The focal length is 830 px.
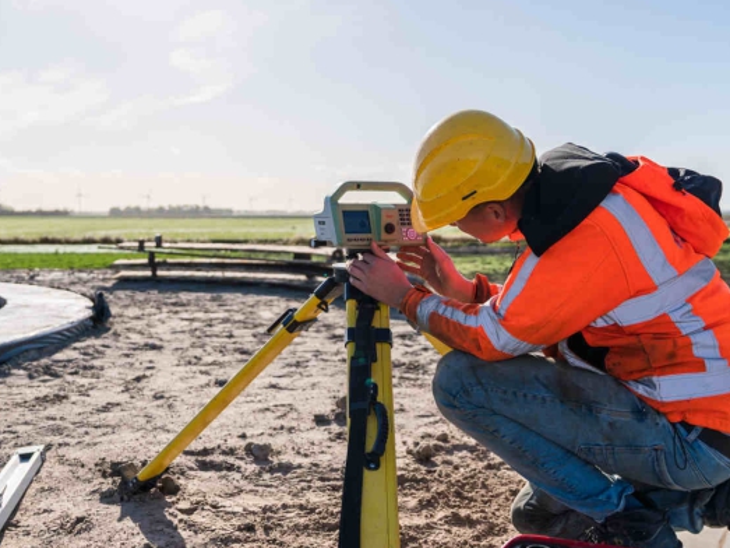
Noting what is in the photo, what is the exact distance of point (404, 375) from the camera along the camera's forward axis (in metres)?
6.67

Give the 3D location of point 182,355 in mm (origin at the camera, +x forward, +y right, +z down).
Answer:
(7355, -1638, 731)

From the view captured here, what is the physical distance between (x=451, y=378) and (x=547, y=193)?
2.47 feet

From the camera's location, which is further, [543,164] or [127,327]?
[127,327]

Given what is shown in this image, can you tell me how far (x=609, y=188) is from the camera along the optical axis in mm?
2448

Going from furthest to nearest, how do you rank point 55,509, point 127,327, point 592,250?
point 127,327 > point 55,509 > point 592,250

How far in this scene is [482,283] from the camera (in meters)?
3.30

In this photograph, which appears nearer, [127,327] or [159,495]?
[159,495]

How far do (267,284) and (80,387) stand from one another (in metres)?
7.58

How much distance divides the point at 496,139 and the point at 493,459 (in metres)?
2.50

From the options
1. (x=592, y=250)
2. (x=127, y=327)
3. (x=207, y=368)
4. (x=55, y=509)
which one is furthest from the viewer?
(x=127, y=327)

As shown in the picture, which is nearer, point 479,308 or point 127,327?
point 479,308

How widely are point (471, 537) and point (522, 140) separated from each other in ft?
5.73

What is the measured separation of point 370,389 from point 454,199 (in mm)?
629

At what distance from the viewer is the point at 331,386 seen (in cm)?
610

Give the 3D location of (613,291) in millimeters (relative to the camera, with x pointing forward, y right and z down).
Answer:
(2432, 715, 52)

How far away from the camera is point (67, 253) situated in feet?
87.7

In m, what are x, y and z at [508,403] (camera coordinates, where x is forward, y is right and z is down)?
(2.81, 0.48, 0.44)

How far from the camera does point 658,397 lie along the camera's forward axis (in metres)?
2.62

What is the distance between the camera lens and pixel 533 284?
2.44m

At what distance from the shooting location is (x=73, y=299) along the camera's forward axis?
1007 centimetres

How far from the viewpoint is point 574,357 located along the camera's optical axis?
9.44ft

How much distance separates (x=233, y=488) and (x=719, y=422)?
7.50 ft
